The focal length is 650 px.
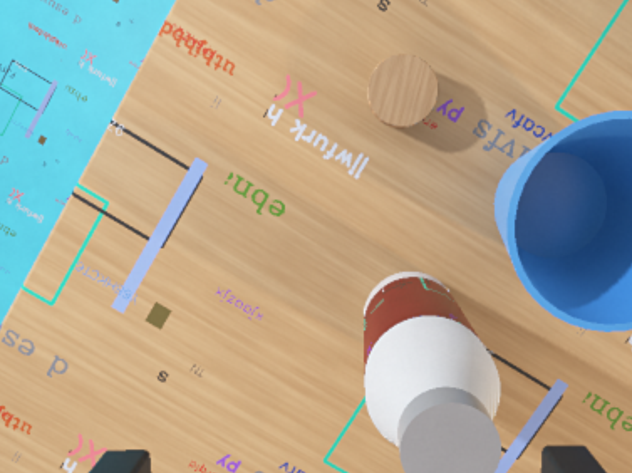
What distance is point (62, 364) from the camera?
1.169 ft

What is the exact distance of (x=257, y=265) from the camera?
34.2 cm

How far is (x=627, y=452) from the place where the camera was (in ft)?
1.123

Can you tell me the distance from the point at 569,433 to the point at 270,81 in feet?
0.801

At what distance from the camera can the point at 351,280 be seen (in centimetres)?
34.0

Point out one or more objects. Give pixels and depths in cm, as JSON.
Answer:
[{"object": "cylinder", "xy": [403, 91], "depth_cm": 30.5}, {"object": "cup", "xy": [614, 220], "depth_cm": 31.4}, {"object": "bottle", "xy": [431, 384], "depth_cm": 20.5}]

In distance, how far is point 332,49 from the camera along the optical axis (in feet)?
1.067

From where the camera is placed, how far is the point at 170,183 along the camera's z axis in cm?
33.9

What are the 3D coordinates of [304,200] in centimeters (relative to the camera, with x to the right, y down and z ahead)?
(-0.6, -1.8, 33.6)

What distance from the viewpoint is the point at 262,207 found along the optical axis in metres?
0.338

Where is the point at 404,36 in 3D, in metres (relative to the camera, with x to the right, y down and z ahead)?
(0.044, -0.098, 0.322)

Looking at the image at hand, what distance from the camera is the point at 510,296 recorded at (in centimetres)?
33.5

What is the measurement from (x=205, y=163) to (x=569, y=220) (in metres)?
0.187

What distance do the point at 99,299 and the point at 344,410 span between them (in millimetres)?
142
